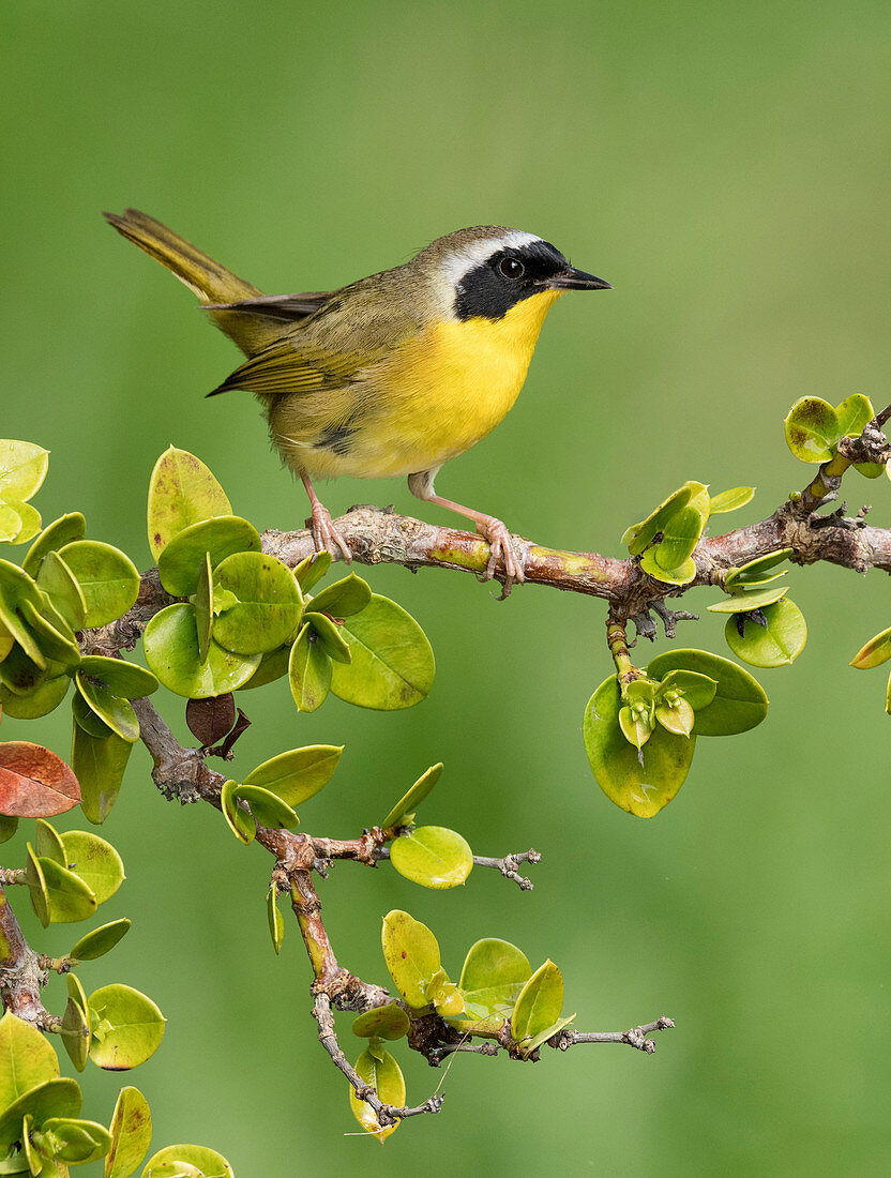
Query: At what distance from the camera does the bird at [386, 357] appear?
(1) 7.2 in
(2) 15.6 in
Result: 2
